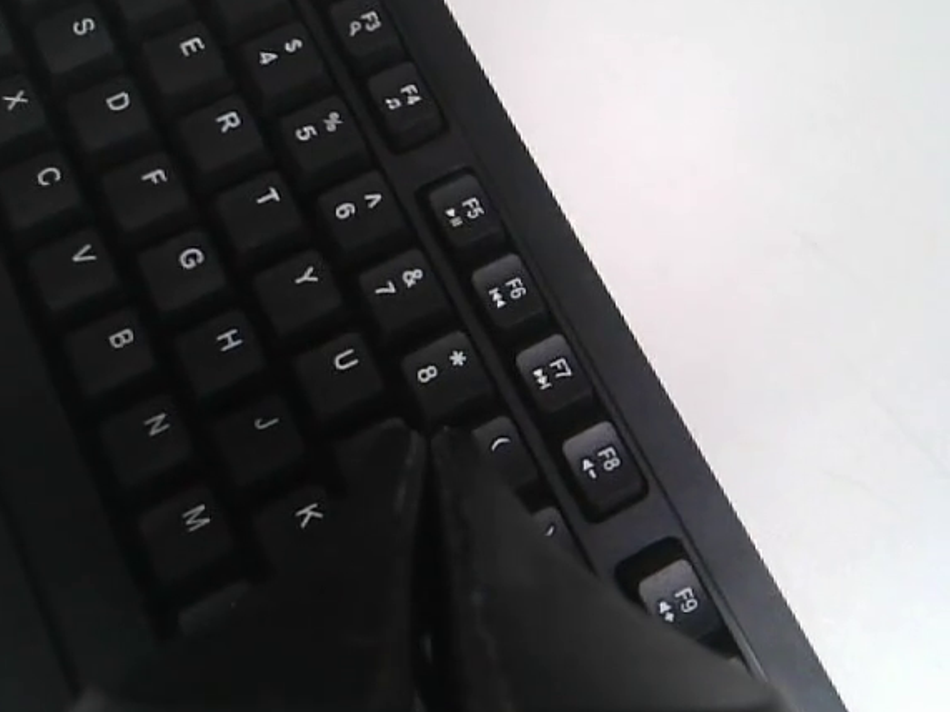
Please report the left/right offset of the keyboard located at (223, 220) from the gripper. (Unit: inches) Left: 1.6 in.
Is the gripper going to be short of the keyboard located at (223, 220) even after moving 2 in in the direction it points? (Y/N) Y.
